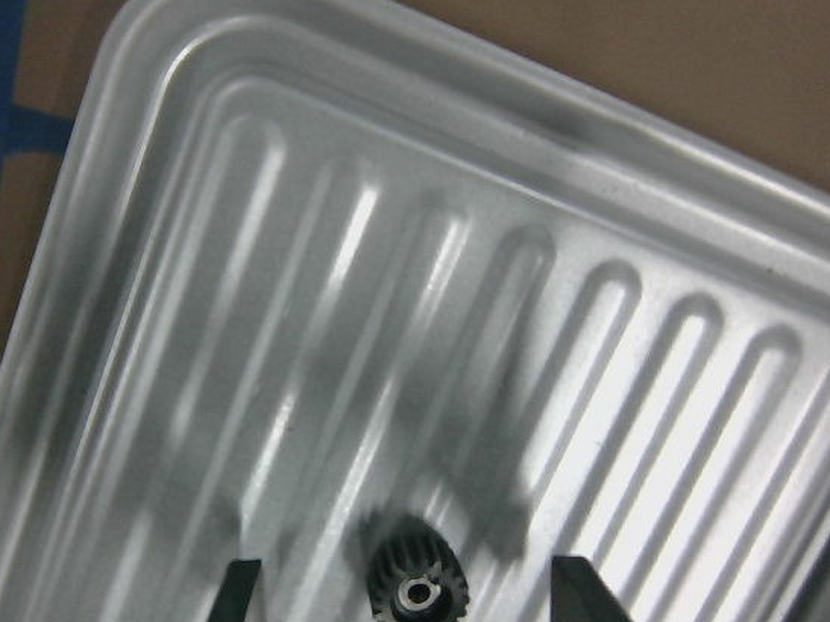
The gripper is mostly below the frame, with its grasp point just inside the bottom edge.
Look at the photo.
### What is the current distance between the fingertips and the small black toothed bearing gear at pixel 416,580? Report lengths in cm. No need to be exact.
1 centimeter.

